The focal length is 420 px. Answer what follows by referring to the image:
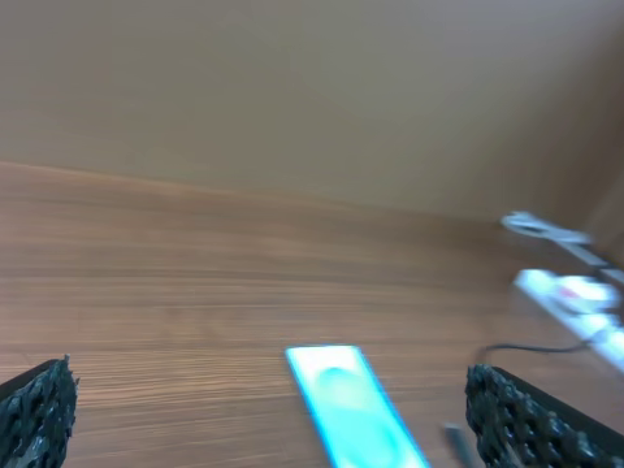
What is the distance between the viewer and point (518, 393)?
0.277ft

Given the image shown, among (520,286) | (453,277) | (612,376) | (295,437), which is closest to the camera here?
(295,437)

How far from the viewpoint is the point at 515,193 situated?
0.893 metres

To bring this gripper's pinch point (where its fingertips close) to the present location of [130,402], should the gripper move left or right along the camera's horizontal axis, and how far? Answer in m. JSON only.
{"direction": "left", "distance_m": 0.116}

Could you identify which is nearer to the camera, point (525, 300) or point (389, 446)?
point (389, 446)

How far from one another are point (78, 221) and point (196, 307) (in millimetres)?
181

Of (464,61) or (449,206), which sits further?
(449,206)

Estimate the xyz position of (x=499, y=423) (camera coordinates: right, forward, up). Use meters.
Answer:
(0.039, 0.090, -0.039)

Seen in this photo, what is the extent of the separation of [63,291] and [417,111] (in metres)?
0.581

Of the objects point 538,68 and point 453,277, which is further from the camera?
point 538,68

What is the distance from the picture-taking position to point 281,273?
1.589 ft

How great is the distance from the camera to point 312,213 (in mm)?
666

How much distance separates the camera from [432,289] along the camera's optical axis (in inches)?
22.50

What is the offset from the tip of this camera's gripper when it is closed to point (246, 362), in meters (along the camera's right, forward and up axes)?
(-0.047, 0.253, -0.073)

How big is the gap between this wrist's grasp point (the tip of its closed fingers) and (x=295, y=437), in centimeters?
23.5

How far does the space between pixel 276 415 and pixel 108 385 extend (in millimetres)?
123

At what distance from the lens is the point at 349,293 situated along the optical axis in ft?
1.622

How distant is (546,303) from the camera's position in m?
0.629

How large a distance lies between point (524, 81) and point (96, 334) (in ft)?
2.494

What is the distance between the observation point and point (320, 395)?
13.20 inches

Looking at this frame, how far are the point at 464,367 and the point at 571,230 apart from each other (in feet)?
2.420

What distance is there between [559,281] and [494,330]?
17.9 cm

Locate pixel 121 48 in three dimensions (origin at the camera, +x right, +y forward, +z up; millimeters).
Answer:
(-234, 498, 227)

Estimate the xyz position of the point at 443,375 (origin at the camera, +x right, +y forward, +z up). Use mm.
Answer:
(127, 419, -137)

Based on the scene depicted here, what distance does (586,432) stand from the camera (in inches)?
2.69

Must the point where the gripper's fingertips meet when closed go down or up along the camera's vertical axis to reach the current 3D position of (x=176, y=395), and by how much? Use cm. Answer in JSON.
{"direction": "down", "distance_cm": 8.3}

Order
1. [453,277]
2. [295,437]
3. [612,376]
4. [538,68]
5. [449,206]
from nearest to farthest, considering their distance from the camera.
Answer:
1. [295,437]
2. [612,376]
3. [453,277]
4. [538,68]
5. [449,206]
